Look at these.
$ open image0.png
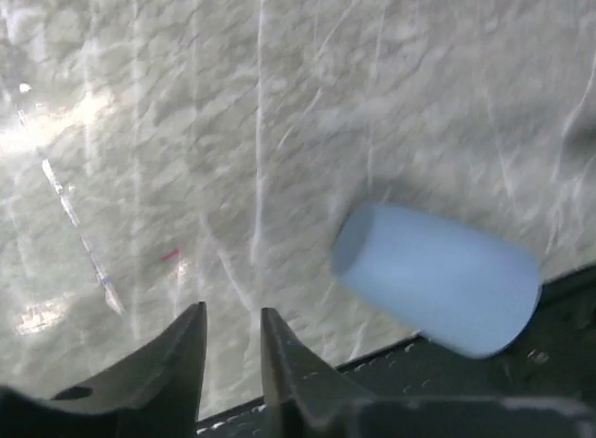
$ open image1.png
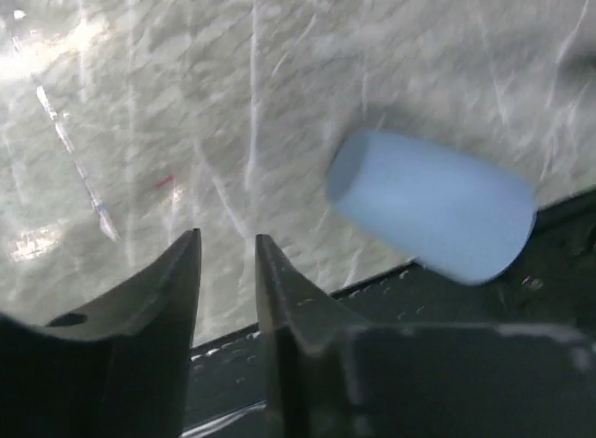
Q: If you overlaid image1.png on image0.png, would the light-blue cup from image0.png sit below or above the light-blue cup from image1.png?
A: Below.
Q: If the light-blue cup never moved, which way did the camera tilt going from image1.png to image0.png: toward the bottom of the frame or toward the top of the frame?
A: Toward the top of the frame.
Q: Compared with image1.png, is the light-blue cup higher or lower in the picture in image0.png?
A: Lower.
